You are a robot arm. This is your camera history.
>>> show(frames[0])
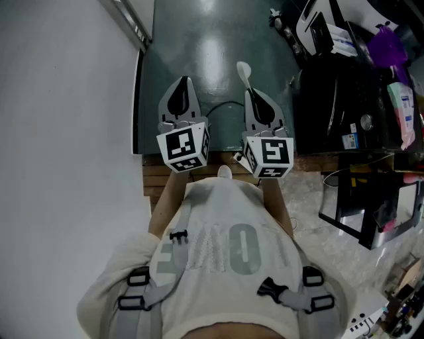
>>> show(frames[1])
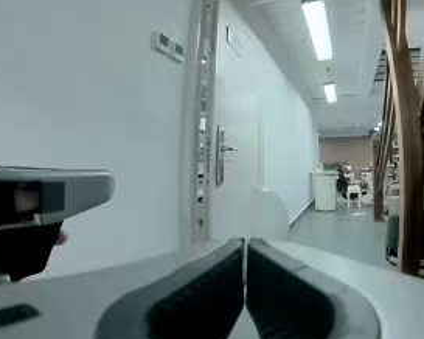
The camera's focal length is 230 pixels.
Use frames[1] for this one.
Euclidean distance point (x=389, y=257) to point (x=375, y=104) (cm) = 268.0
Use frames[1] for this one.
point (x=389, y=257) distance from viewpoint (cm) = 178.1
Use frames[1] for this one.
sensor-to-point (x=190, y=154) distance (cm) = 121.8
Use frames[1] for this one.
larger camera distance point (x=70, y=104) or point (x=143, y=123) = point (x=143, y=123)
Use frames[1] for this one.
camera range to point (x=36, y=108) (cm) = 61.9
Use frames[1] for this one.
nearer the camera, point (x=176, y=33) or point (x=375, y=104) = point (x=176, y=33)
